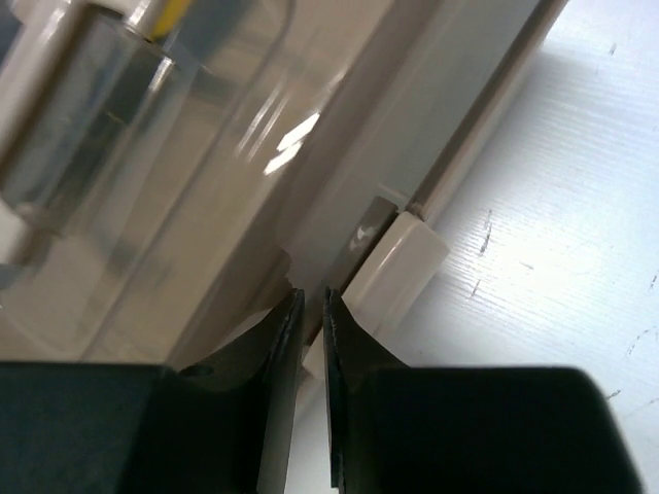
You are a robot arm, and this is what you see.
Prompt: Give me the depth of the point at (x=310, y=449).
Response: 320 millimetres

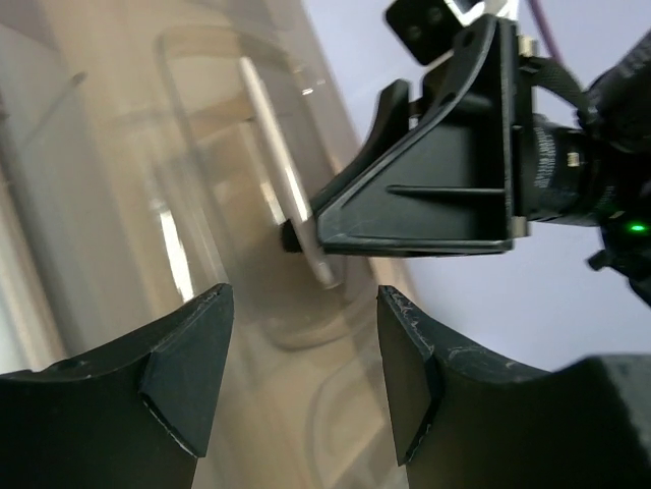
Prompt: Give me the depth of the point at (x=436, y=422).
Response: 74 millimetres

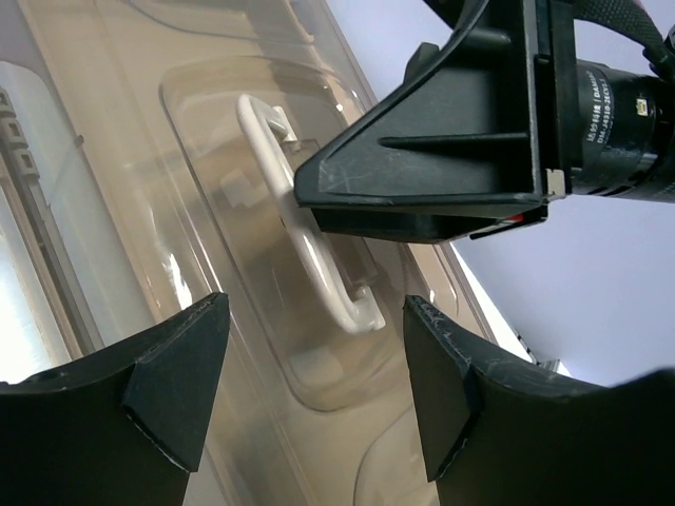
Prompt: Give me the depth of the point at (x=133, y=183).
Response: 238 millimetres

